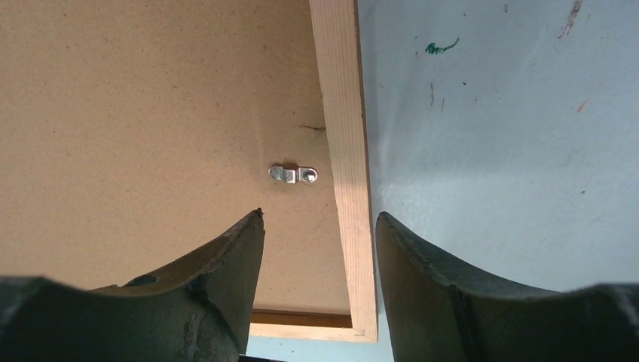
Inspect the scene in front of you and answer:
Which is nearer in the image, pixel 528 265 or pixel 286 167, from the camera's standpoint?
pixel 286 167

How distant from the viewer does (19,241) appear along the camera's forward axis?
21.4 centimetres

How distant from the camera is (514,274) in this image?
0.182 metres

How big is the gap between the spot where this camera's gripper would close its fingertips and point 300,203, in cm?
1.7

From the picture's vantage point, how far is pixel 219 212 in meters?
0.174

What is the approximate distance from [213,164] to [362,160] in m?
0.073

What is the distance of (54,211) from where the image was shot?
0.192 metres

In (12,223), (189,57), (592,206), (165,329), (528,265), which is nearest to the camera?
(165,329)

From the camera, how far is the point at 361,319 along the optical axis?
19.0 cm

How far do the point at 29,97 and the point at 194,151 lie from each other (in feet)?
0.265

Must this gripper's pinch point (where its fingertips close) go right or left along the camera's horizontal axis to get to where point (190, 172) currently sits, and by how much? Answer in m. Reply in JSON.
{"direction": "left", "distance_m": 0.064}

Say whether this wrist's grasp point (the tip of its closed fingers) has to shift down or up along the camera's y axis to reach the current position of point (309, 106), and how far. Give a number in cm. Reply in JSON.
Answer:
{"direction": "up", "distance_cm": 4.8}

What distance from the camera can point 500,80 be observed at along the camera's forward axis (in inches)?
5.06

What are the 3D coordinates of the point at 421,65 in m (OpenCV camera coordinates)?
(0.040, -0.046, 0.130)

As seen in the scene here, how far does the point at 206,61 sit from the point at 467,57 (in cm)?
10.4

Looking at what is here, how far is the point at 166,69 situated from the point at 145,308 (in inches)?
4.51

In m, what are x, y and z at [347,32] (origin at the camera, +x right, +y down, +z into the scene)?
(0.008, -0.050, 0.109)

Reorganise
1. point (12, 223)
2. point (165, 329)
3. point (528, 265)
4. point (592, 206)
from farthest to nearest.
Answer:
point (12, 223) > point (528, 265) > point (592, 206) > point (165, 329)

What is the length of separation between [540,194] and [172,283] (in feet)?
0.527

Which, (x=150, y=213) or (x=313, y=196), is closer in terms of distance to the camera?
(x=313, y=196)

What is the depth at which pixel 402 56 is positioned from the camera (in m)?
0.129

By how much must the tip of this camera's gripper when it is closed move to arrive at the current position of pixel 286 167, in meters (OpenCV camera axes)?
(-0.015, -0.023, 0.004)

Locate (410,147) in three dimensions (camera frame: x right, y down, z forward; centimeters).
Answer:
(4.1, -1.6, 15.0)

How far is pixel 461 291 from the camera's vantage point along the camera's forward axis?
0.208 feet

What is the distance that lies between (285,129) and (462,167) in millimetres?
83

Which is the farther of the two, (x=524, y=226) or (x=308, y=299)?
(x=308, y=299)

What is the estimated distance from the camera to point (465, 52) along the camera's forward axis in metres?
0.125
